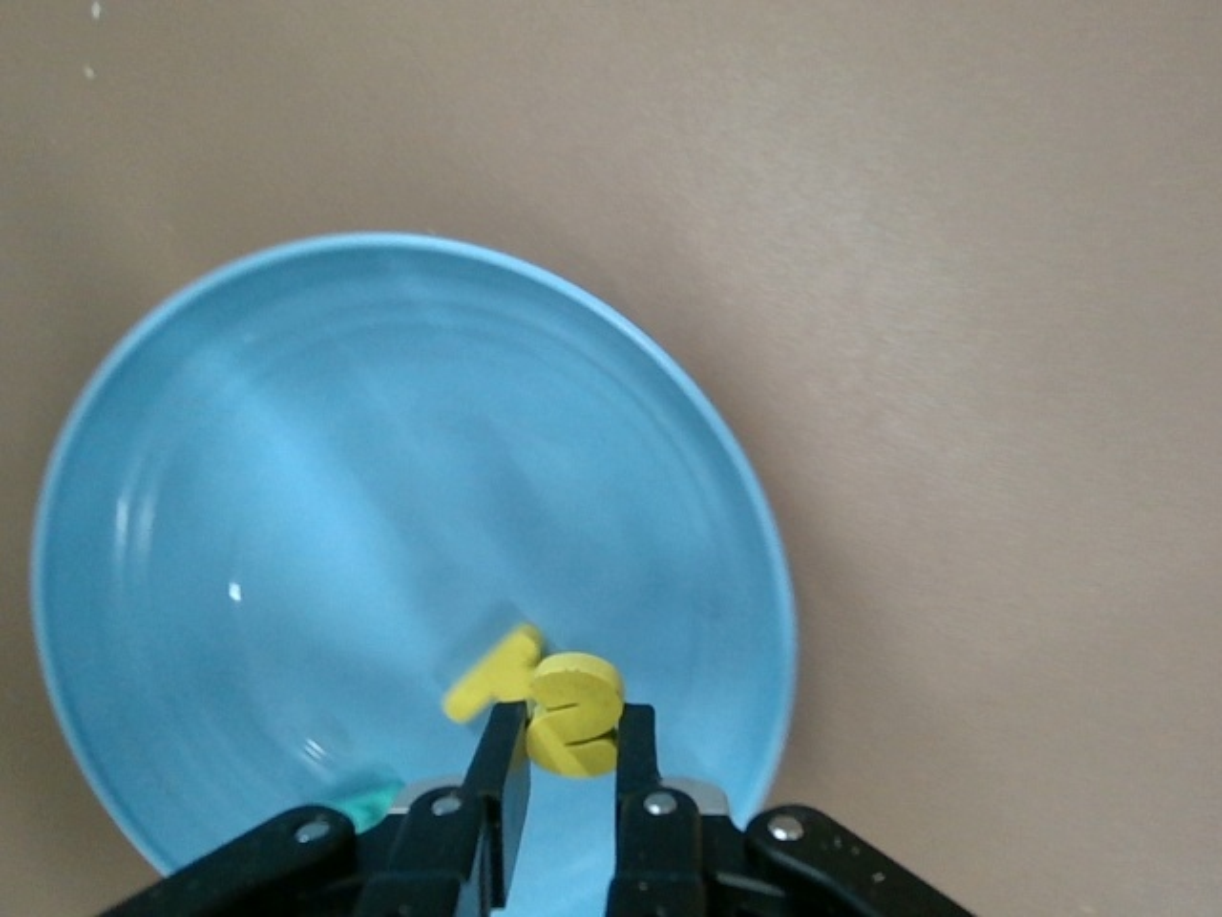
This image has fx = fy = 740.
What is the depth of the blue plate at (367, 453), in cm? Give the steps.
True size: about 19.2 cm
Opposite edges: (33, 574), (766, 505)
Size in the image = sqrt((766 - 33)^2 + (574 - 505)^2) = 736 px
Distance = focal length * true size / size in the image = 740 * 19.2 / 736 = 19.3 cm
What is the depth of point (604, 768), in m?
0.150
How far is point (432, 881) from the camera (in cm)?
9.2
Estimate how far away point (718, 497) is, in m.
0.184
